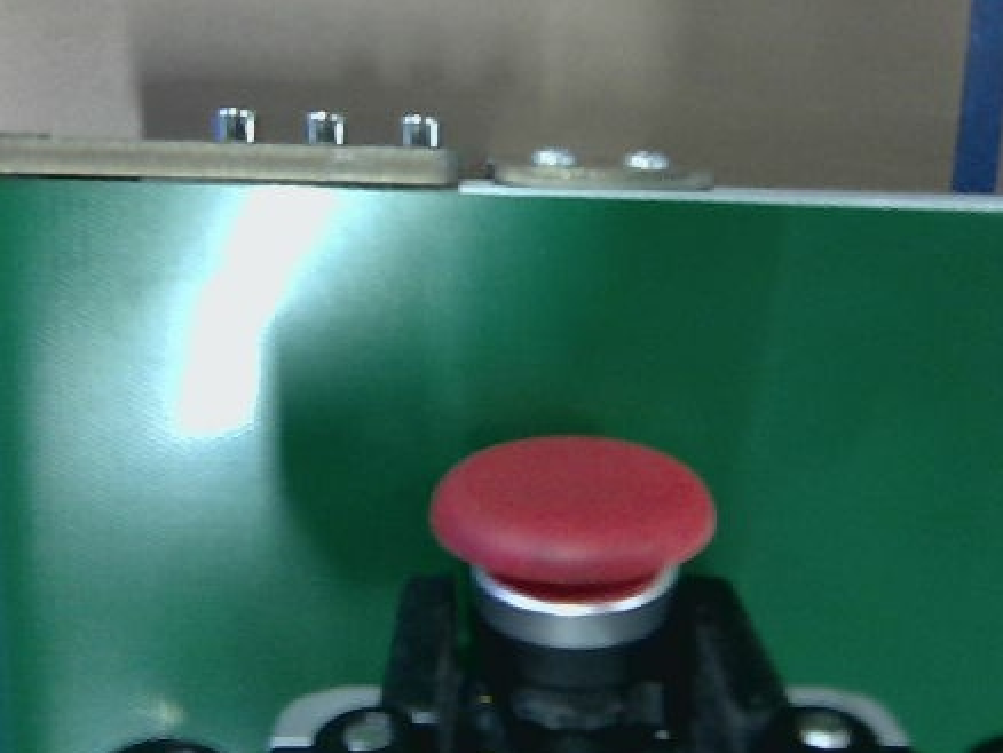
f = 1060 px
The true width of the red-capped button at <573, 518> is 0.04 meters.
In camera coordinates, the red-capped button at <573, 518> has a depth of 0.14 meters.
